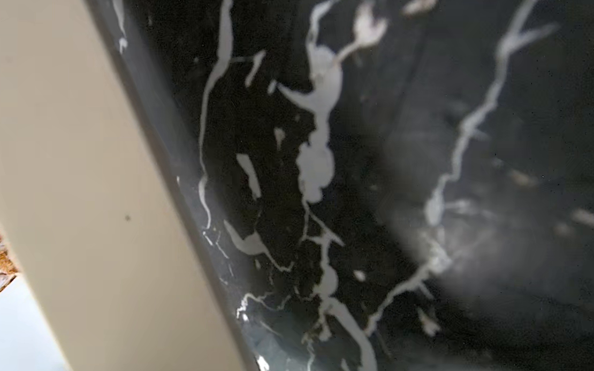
Along the viewing direction, how far away is the spot at pixel (189, 162)? Use a full sentence.

The spot at pixel (189, 162) has a depth from the camera of 4.1in.

The spot at pixel (189, 162) and the spot at pixel (425, 159): distance? Use a full sentence.

As the crow flies, the spot at pixel (189, 162) to the spot at pixel (425, 159) is 2.6in.

Depth to the spot at pixel (425, 159), please. Use a full sentence.

Seen from the camera, the spot at pixel (425, 159) lies at a depth of 2.5in.

